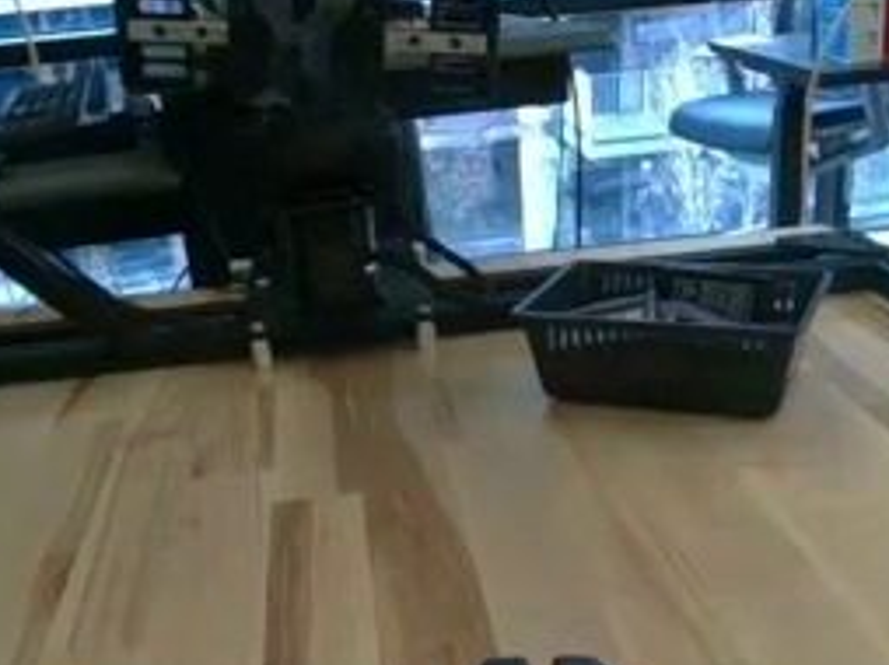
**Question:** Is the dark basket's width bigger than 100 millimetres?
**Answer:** yes

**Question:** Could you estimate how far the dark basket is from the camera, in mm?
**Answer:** 614 millimetres

